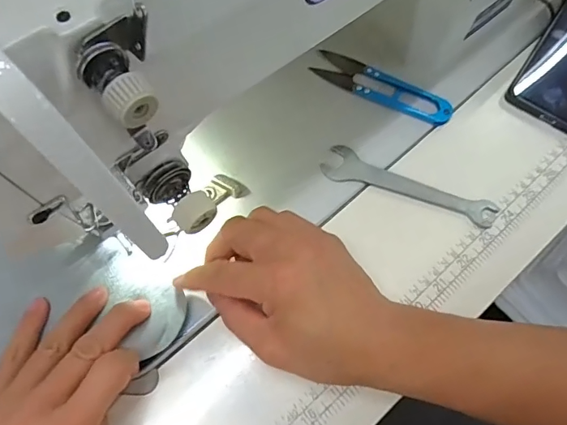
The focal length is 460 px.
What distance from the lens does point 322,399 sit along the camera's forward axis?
30.0 centimetres

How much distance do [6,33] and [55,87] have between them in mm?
20

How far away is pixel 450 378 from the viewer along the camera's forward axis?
0.855 ft

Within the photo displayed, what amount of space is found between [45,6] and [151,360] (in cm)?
22.8

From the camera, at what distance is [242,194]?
1.152ft

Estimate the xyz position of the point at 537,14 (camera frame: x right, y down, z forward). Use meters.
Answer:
(0.233, -0.182, 0.423)

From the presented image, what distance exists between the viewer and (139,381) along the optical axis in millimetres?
300

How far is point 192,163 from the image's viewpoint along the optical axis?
13.91 inches

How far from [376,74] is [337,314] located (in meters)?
0.219

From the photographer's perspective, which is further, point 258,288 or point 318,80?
point 318,80

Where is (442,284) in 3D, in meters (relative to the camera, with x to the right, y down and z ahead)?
(0.113, 0.051, 0.328)

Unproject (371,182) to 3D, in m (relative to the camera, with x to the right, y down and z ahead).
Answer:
(0.068, -0.023, 0.354)

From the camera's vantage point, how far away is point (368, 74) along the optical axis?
0.384 metres

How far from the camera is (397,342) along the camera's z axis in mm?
261

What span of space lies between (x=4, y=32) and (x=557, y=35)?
41.5 cm

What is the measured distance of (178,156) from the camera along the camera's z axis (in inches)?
8.65

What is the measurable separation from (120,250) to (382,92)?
238 millimetres

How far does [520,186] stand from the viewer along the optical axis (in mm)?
354

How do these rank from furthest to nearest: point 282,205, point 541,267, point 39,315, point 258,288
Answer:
1. point 541,267
2. point 282,205
3. point 39,315
4. point 258,288

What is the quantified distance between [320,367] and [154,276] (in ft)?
0.433

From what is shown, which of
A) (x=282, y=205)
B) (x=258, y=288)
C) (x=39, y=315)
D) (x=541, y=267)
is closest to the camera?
(x=258, y=288)

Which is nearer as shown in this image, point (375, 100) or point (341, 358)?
point (341, 358)
